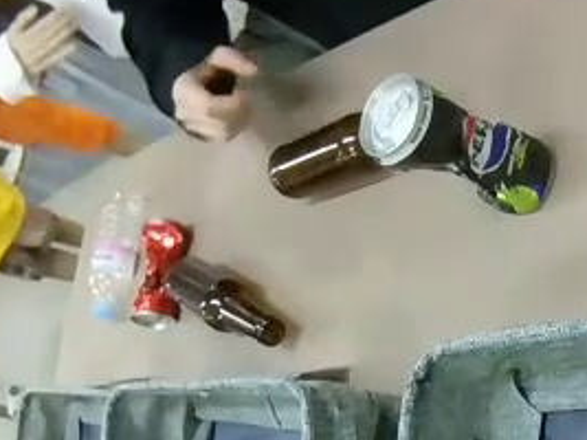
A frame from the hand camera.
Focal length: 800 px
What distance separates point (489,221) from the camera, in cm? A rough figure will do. 56 centimetres
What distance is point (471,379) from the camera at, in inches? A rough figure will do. 18 inches
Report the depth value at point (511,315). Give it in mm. 519 millimetres
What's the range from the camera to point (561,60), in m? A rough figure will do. 0.55 metres
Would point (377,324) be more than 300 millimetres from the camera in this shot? Yes
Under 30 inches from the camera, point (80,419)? No
